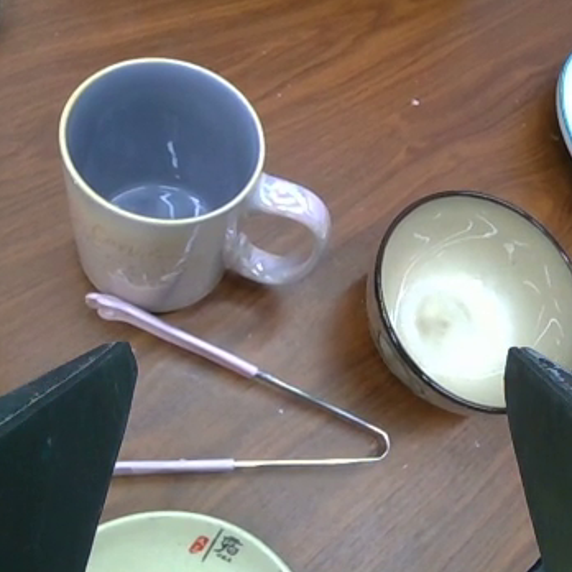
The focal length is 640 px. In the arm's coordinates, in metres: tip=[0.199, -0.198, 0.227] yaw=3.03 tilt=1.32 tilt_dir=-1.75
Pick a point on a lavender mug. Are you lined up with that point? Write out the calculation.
Lavender mug: at (161, 138)
Where the gripper would land, going straight down: (220, 482)
Gap right in the image ≈ -0.052 m
Gap up in the image ≈ 0.159 m
Image right, in the arm's axes = (cos(yaw), sin(yaw)) = (cos(3.03), sin(3.03)) = (-0.994, 0.111)
Image up, in the arm's axes = (-sin(yaw), cos(yaw)) = (-0.111, -0.994)
Move = gap right × image right + gap up × image up = -0.052 × (-0.994, 0.111) + 0.159 × (-0.111, -0.994) = (0.034, -0.164) m
Goal = tip + move = (0.199, -0.198) + (0.034, -0.164) = (0.233, -0.362) m
Distance to move = √(0.034² + (-0.164)²) = 0.167 m
Lined up (within 0.02 m)? 0.167 ≥ 0.02, so no
